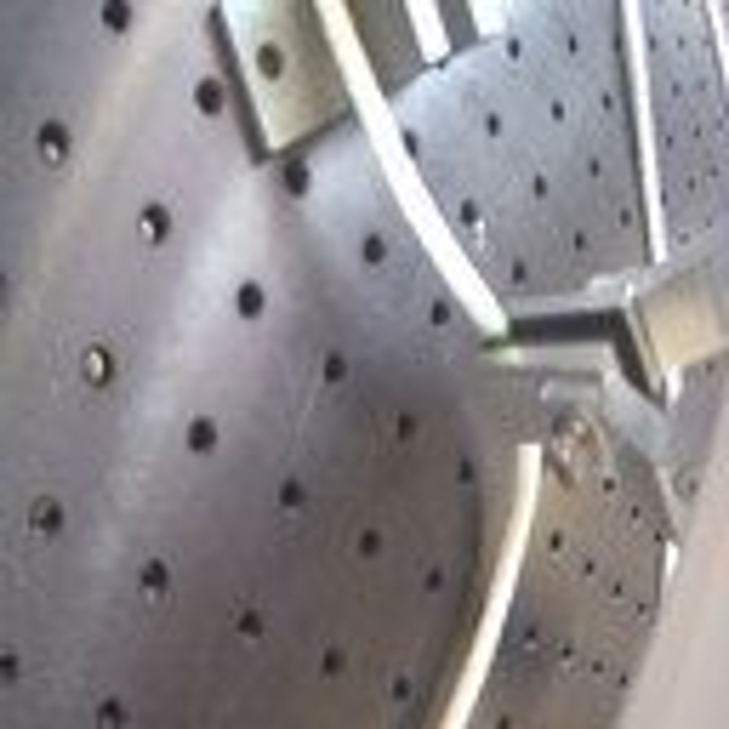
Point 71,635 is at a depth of 10.7 centimeters.
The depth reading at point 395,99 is 15.1 centimeters.
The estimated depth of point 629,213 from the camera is 22.1 centimeters.
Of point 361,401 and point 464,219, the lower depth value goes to point 361,401.
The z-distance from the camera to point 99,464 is 11.0 centimeters.
